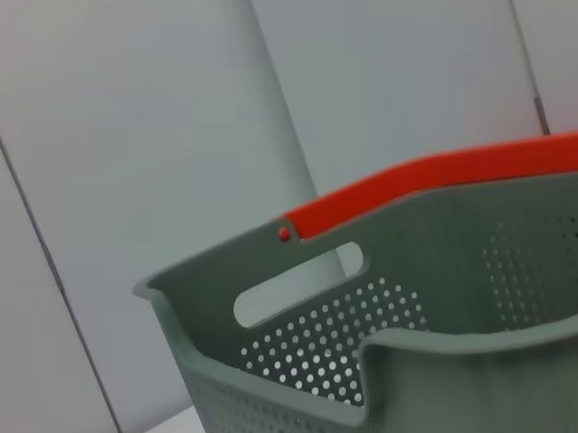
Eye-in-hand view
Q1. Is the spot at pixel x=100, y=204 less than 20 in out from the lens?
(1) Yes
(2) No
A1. (2)

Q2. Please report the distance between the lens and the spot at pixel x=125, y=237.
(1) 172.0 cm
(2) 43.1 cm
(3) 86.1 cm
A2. (3)

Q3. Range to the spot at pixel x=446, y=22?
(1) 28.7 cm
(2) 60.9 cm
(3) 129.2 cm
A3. (2)

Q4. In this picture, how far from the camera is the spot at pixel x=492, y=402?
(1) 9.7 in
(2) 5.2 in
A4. (1)

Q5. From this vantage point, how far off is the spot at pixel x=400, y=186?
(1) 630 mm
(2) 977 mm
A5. (1)

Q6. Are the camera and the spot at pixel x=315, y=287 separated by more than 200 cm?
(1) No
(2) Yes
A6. (1)

